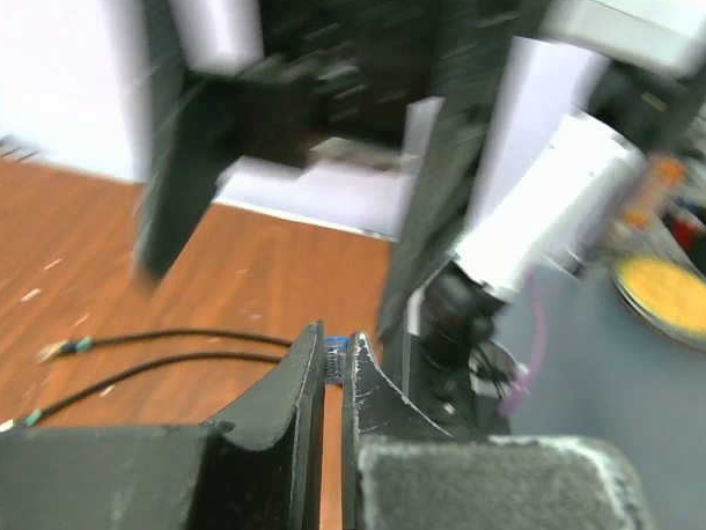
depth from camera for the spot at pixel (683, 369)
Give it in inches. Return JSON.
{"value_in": 25.4}

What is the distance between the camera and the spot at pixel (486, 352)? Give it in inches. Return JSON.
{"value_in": 23.7}

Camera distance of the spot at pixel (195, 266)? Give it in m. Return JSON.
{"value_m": 0.636}

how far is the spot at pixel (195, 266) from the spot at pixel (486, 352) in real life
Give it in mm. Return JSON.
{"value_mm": 418}

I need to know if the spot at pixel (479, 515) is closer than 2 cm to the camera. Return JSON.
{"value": false}

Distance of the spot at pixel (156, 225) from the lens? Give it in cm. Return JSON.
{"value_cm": 16.7}

